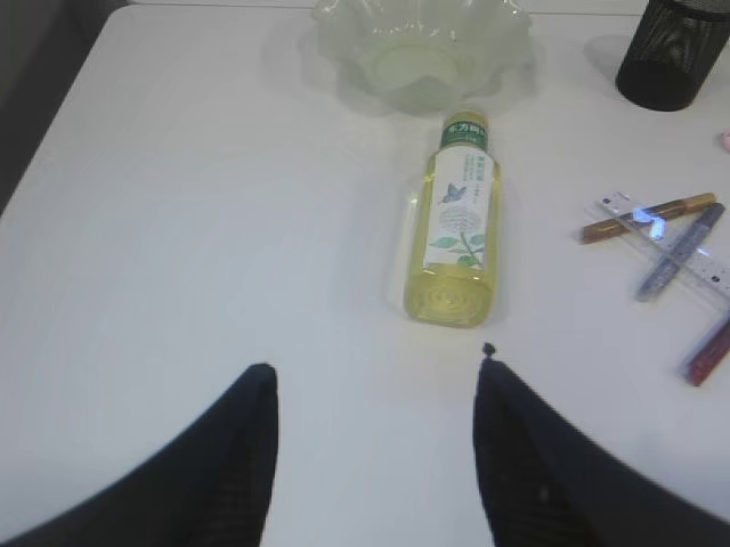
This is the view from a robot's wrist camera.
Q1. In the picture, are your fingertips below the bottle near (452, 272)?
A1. Yes.

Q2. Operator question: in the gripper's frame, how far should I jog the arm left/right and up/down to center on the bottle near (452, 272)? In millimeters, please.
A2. Move 52 mm right and 68 mm down.

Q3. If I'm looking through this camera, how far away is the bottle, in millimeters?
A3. 361 mm from the camera.

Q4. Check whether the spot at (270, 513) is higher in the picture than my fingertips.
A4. No.

